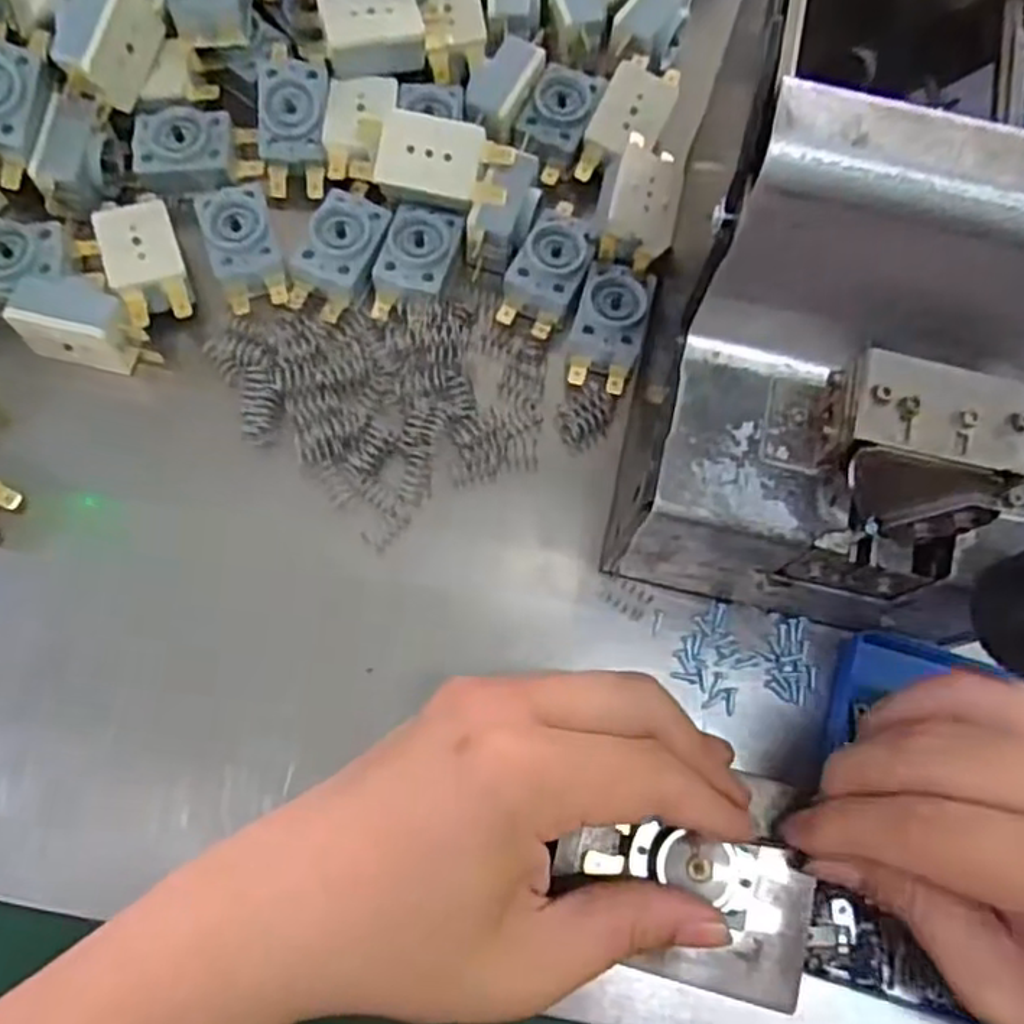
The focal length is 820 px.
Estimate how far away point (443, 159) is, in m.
0.30
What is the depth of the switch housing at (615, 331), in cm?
30.6
